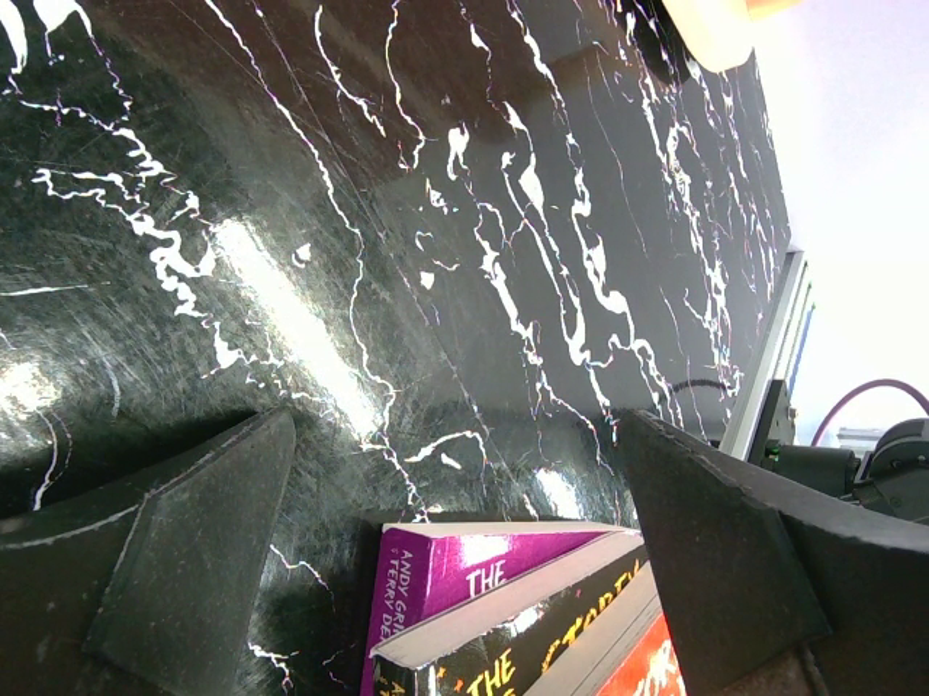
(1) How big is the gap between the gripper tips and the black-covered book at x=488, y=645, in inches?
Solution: Estimated at 2.3 inches.
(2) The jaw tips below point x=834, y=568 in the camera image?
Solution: No.
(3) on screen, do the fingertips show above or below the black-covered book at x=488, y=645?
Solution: The fingertips appear above the black-covered book at x=488, y=645 in the photo.
